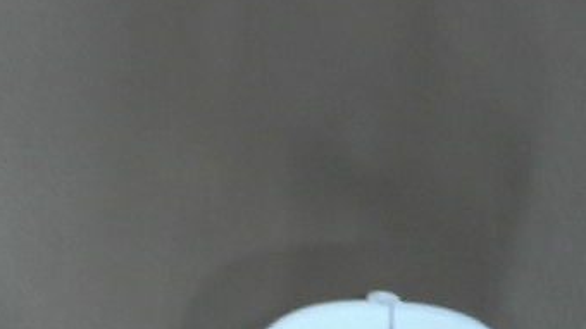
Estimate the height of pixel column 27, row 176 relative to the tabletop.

It's 0.0 cm up.

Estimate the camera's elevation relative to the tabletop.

It's 16.2 cm up.

